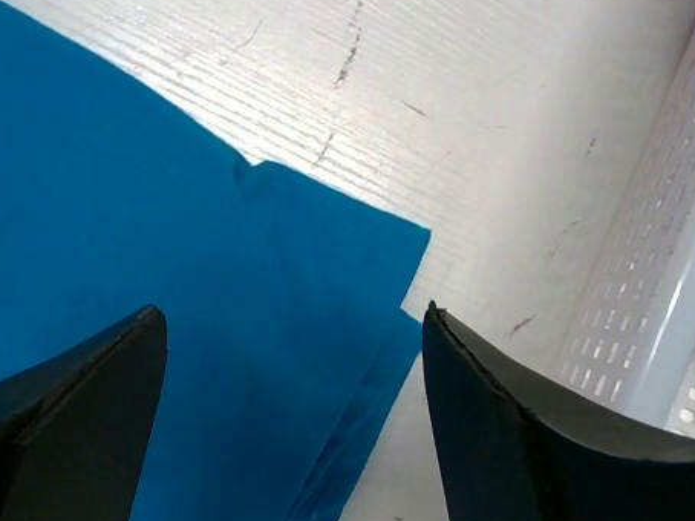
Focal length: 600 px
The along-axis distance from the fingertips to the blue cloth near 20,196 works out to 0.08m.
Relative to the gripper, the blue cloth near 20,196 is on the left.
